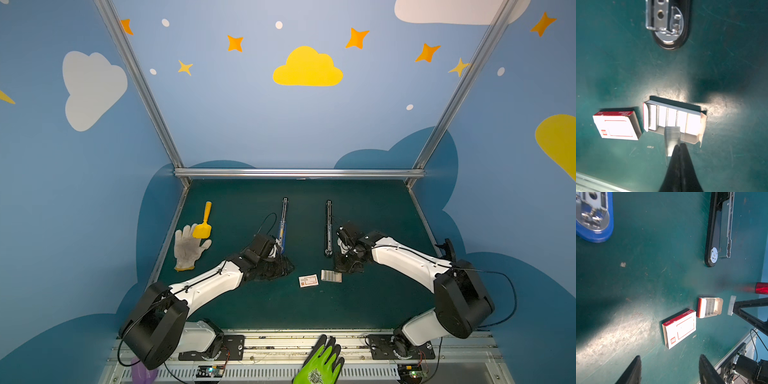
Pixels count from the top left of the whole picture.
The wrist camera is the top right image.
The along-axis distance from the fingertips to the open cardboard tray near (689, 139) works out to 1.5 in.
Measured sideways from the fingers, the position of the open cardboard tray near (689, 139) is 0.7 in to the right.
